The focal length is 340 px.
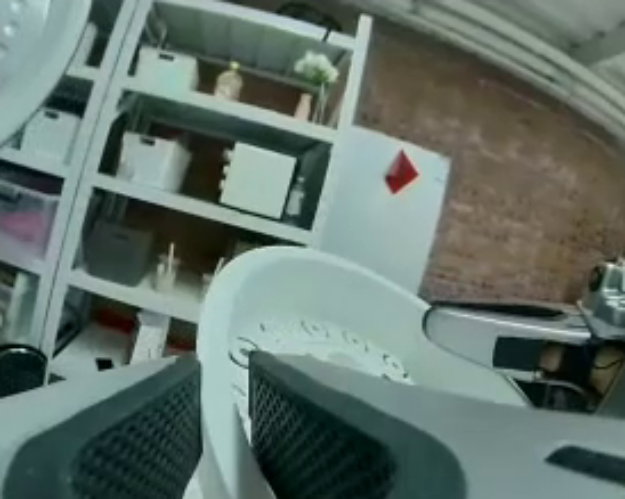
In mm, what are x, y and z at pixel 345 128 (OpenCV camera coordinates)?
(145, -476, 1350)

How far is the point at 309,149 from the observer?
1.607m

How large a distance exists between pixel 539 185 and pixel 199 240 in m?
2.532

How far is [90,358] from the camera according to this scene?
1327 mm

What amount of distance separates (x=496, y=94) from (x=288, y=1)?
163.9 cm

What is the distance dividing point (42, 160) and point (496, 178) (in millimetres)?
2760

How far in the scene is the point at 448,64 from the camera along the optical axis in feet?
7.218

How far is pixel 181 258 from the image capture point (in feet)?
6.023

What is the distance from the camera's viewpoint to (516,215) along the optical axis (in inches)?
99.65

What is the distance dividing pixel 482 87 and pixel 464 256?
119.2cm

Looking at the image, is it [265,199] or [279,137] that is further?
[279,137]

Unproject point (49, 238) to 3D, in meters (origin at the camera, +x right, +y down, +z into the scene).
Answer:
(-1.008, -0.008, 1.093)

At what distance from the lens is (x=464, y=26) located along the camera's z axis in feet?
6.225

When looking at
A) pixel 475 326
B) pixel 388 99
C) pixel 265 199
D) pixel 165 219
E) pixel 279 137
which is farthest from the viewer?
pixel 388 99

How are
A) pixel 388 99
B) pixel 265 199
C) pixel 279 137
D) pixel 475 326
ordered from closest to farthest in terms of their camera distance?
pixel 475 326 → pixel 265 199 → pixel 279 137 → pixel 388 99

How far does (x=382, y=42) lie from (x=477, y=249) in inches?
60.63

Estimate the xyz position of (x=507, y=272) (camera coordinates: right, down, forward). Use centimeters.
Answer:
(144.5, 20.0, 256.8)

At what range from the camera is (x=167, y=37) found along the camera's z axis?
1491 millimetres

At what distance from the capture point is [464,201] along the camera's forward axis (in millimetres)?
2367

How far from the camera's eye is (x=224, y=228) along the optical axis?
1.880 m

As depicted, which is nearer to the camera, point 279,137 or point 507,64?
point 279,137

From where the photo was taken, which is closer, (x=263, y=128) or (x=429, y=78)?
(x=263, y=128)

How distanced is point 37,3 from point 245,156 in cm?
118.9
